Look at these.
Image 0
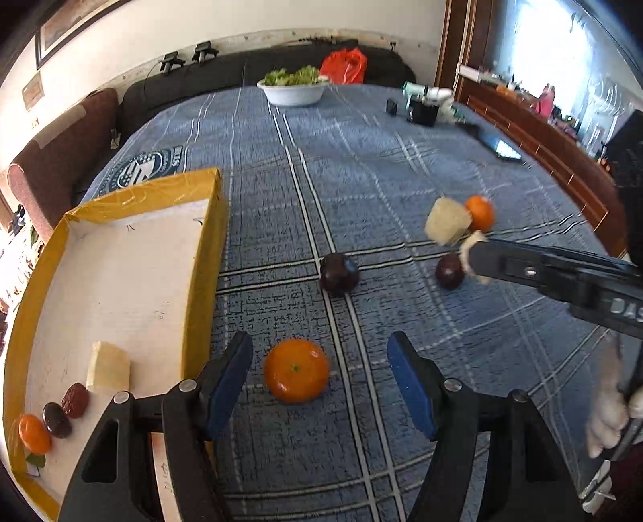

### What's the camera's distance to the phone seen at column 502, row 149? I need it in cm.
About 34.3 centimeters

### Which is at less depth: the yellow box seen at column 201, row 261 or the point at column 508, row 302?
The yellow box seen at column 201, row 261

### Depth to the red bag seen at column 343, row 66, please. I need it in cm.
About 79.6 centimeters

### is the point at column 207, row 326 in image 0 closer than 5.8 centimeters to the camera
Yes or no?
No

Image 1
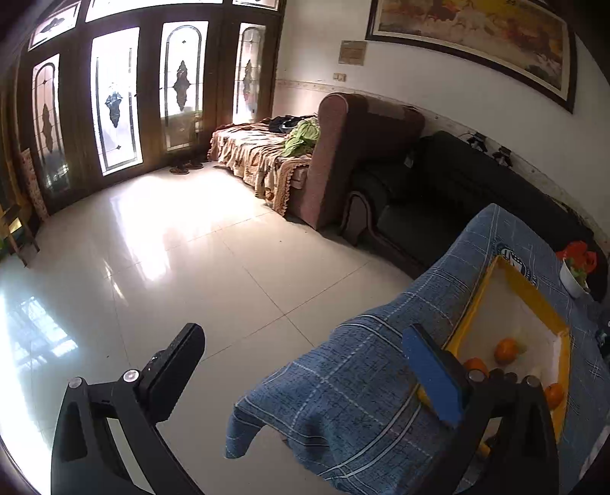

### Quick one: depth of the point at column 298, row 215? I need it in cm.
About 166.2 centimeters

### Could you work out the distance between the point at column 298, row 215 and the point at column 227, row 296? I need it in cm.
About 80.5 centimeters

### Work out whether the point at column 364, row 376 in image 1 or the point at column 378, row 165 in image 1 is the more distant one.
The point at column 378, row 165 in image 1

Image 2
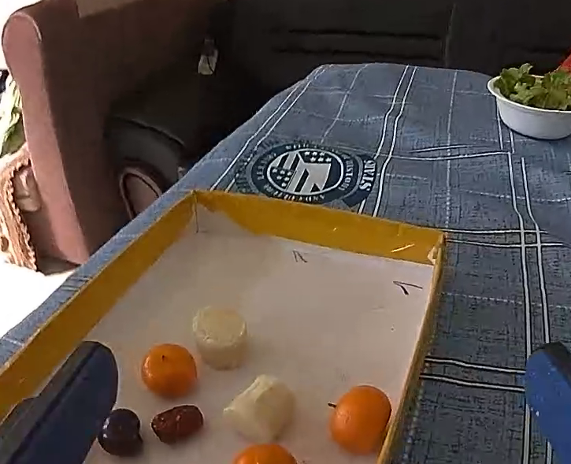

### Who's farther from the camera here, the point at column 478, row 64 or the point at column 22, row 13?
The point at column 478, row 64

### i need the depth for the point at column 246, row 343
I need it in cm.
About 31.6 centimeters

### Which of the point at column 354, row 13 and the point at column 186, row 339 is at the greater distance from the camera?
The point at column 354, row 13

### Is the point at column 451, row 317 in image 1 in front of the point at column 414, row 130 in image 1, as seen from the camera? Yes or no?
Yes

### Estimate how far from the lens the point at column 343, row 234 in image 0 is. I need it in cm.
About 20.7 centimeters

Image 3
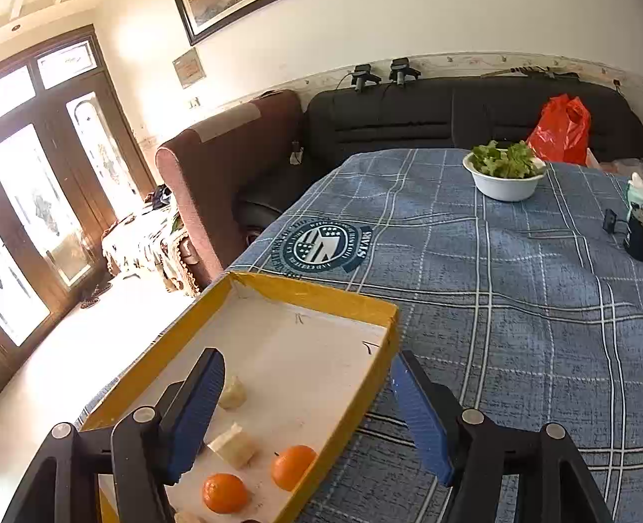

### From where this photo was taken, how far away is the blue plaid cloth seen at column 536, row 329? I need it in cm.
About 24.0 centimeters

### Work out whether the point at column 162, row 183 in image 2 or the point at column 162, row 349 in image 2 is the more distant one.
The point at column 162, row 183 in image 2

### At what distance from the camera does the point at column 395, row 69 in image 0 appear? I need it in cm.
About 109.1 centimeters

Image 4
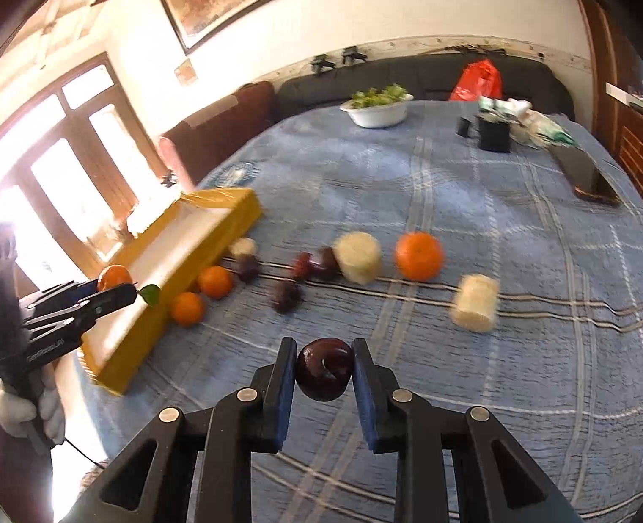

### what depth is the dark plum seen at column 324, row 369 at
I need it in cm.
About 10.0 centimeters

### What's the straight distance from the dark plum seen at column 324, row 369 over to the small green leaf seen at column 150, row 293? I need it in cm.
About 20.1 centimeters

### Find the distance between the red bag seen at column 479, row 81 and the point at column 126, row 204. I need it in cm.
About 353.4 centimeters

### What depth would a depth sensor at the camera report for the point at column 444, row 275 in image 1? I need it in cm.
About 30.1 centimeters

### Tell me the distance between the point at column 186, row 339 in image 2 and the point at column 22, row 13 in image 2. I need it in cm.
About 121.1 centimeters

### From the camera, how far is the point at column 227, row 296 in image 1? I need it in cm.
About 113.0 centimeters

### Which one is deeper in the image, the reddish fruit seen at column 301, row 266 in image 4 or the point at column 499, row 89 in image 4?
The point at column 499, row 89 in image 4

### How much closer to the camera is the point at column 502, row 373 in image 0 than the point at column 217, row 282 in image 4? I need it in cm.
12.0 centimeters

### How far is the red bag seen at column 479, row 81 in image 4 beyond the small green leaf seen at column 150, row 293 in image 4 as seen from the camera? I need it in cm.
About 45.4 centimeters

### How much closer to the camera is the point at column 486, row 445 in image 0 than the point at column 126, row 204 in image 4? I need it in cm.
240.5 centimeters

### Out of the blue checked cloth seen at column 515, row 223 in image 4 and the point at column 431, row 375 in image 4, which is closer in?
The point at column 431, row 375 in image 4

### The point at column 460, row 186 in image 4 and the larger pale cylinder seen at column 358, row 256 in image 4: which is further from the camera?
The point at column 460, row 186 in image 4

